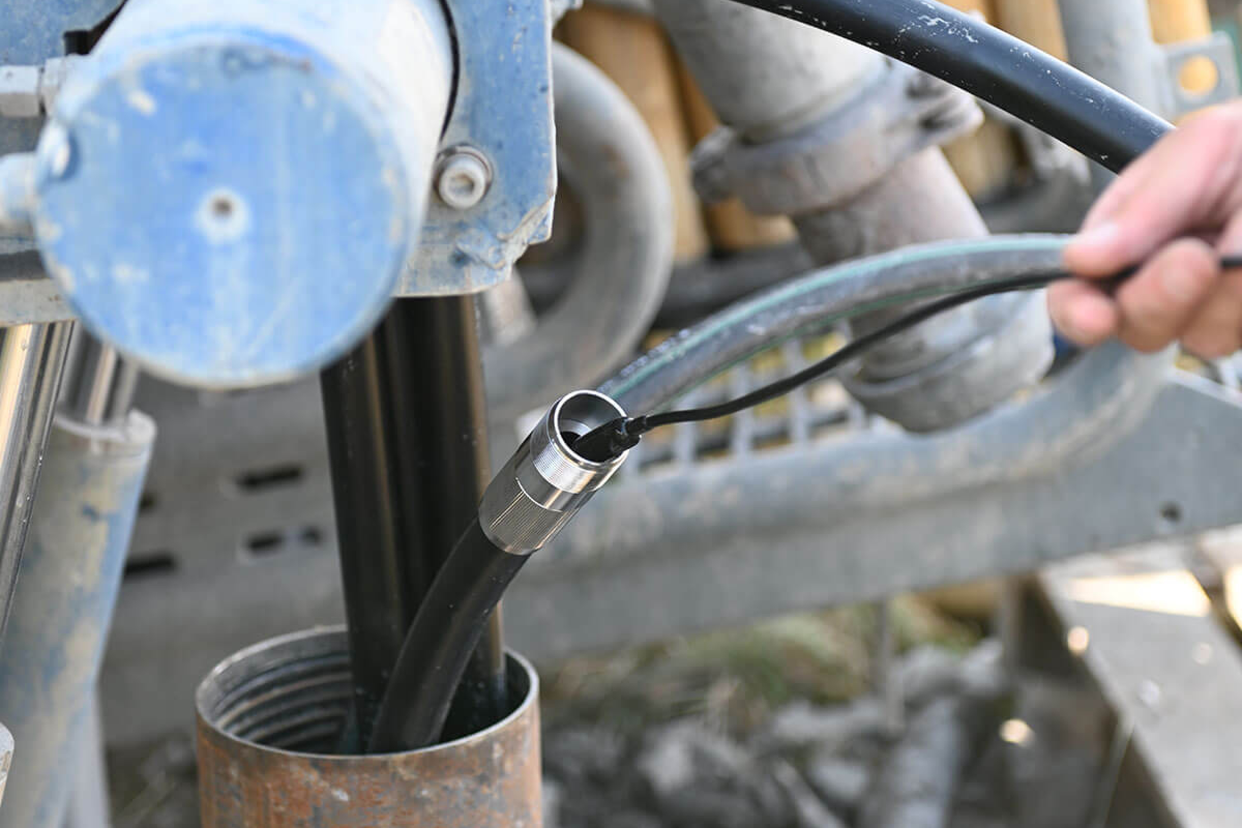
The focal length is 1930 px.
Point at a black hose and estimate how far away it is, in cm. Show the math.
Pixel: (824, 307)
Endpoints: (600, 389), (1062, 236)
Span in pixels = sqrt((1062 - 600)^2 + (389 - 236)^2) = 487 px
Real span: about 25.9 cm
Distance from the camera = focal length * real span / span in pixels = 1930 * 25.9 / 487 = 102.6 cm
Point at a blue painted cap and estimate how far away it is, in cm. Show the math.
Pixel: (221, 205)
Endpoints: (42, 138), (400, 268)
Span in pixels = sqrt((400 - 42)^2 + (268 - 138)^2) = 381 px
Real span: about 12.8 cm
Distance from the camera = focal length * real span / span in pixels = 1930 * 12.8 / 381 = 64.8 cm
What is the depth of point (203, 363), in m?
0.650
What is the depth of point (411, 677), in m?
0.898
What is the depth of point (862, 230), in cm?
119.7
